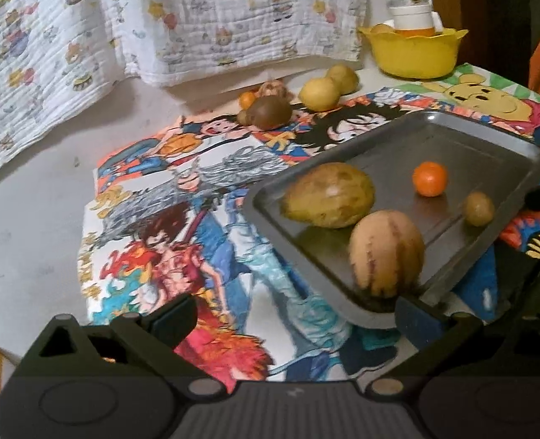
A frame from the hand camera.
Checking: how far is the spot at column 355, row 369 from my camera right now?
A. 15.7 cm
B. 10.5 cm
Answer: A
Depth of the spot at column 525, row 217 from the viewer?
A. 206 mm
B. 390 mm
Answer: A
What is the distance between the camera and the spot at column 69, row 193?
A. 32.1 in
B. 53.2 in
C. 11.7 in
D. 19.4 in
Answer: D
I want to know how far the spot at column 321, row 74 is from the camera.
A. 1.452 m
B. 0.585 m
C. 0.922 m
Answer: B
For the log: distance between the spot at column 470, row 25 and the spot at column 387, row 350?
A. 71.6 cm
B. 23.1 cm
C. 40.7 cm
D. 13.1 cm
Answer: A
